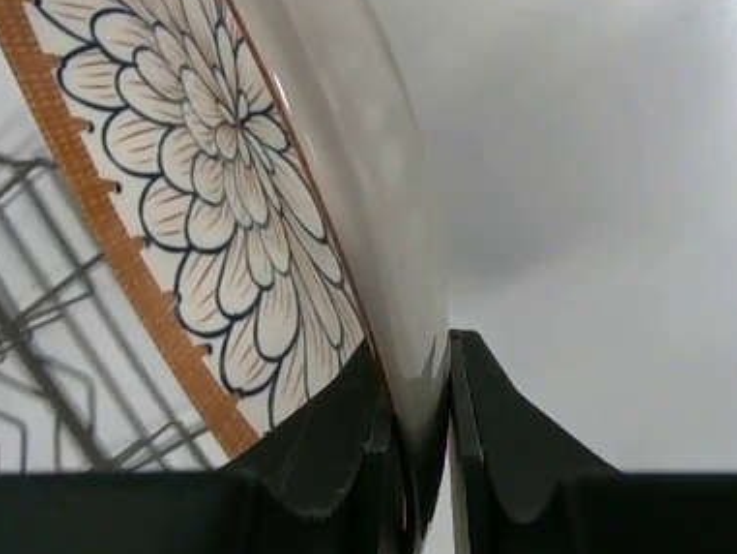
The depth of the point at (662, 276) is 32.4cm.
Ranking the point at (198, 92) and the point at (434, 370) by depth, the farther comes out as the point at (198, 92).
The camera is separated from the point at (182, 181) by 20.9cm.
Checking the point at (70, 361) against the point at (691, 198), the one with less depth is the point at (691, 198).
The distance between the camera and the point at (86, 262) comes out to 45.0cm.
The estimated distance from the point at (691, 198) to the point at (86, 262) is 33.0cm.
